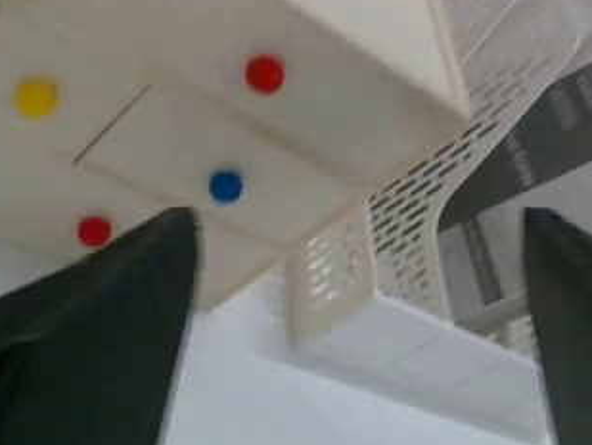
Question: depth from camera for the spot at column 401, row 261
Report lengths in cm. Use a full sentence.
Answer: The distance between the lens and the spot at column 401, row 261 is 64.9 centimeters.

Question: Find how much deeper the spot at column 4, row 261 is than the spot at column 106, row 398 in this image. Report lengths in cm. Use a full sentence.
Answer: Along the optical axis, the spot at column 4, row 261 lies beyond the spot at column 106, row 398 by 35.4 centimeters.

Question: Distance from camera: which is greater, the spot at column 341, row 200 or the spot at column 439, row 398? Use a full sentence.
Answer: Between the spot at column 341, row 200 and the spot at column 439, row 398, the greater distance from the camera belongs to the spot at column 439, row 398.

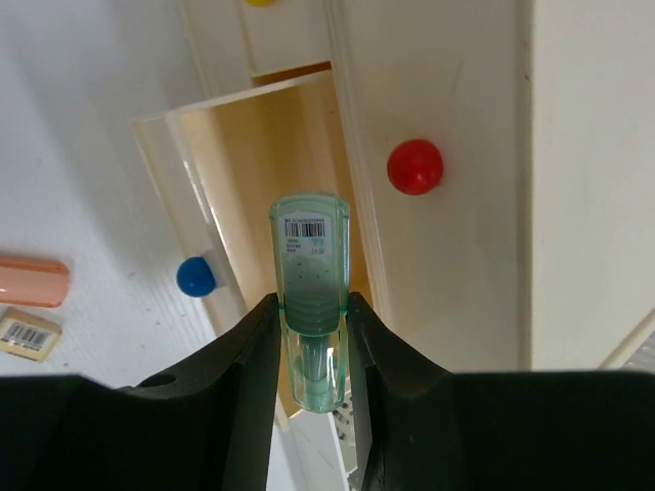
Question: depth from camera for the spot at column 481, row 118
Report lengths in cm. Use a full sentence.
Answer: The distance between the lens and the spot at column 481, row 118 is 11.6 centimeters.

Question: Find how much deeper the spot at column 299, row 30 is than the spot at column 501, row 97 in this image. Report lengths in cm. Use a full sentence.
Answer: Along the optical axis, the spot at column 299, row 30 lies beyond the spot at column 501, row 97 by 6.0 centimeters.

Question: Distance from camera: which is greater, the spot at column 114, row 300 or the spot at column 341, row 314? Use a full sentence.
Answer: Between the spot at column 114, row 300 and the spot at column 341, row 314, the greater distance from the camera belongs to the spot at column 114, row 300.

